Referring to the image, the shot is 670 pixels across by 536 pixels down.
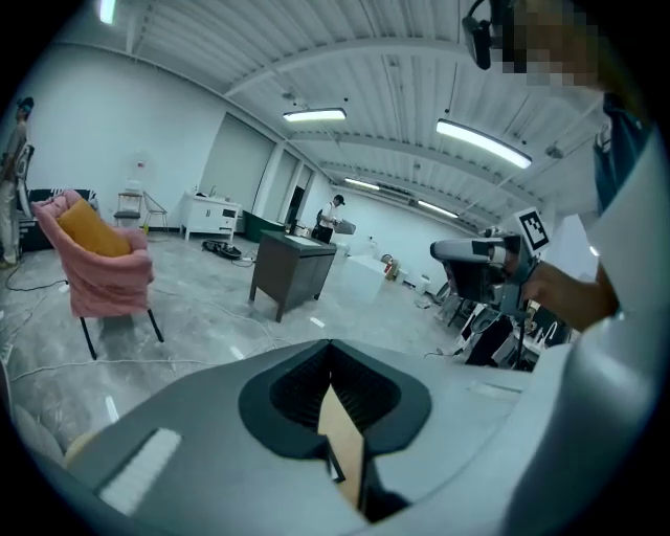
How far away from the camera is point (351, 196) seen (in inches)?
226.44

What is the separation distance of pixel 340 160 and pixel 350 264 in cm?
326.1

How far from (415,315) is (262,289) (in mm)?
2844

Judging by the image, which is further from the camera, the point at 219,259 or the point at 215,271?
the point at 219,259

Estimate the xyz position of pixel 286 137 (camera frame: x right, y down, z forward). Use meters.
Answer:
(-1.097, -3.177, 3.142)

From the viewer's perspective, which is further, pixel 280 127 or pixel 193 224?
pixel 280 127

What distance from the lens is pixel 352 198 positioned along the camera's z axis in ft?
18.92

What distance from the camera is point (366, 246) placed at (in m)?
5.92

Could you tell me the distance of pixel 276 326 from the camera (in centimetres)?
136.0

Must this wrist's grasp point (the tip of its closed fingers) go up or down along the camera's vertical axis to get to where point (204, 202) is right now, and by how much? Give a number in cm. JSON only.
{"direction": "up", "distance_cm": 117.4}

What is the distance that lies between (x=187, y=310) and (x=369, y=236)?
567.6 cm

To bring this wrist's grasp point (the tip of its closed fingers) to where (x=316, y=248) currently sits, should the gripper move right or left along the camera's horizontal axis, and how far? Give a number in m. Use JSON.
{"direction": "left", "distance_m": 0.144}

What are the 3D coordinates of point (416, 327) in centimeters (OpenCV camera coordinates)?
(142.3, 100.4, 237.9)

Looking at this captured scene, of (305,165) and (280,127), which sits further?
(305,165)

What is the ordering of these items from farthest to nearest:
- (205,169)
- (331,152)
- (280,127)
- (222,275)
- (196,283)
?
(331,152) → (280,127) → (205,169) → (222,275) → (196,283)

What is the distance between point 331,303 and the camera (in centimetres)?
218.7

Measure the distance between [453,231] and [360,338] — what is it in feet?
17.14

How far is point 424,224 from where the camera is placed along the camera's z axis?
4.94 m

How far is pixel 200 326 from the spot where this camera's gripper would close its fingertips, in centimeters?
139.1

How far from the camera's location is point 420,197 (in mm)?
4268

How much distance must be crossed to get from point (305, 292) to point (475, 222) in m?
5.59

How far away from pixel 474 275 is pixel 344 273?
2.62m

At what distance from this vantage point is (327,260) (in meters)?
1.78

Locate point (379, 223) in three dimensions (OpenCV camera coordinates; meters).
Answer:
(1.775, -1.629, 5.581)

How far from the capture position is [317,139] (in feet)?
9.63

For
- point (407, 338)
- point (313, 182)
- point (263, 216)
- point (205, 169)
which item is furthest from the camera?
point (313, 182)

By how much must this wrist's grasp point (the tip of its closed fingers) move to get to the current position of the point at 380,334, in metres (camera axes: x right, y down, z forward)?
(0.608, 0.787, 1.736)
